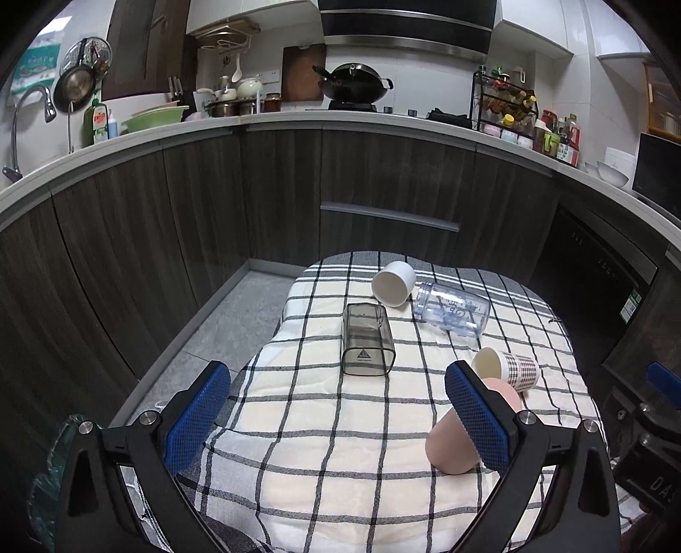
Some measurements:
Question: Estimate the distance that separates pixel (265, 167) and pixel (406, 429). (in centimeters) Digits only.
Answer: 108.8

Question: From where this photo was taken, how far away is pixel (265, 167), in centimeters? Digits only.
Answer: 101.2

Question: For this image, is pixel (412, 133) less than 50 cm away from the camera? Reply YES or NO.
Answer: NO

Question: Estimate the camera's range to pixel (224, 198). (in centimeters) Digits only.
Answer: 98.1

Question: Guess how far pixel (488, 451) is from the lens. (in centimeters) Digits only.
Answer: 6.1

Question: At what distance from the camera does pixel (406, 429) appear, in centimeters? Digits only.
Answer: 26.9

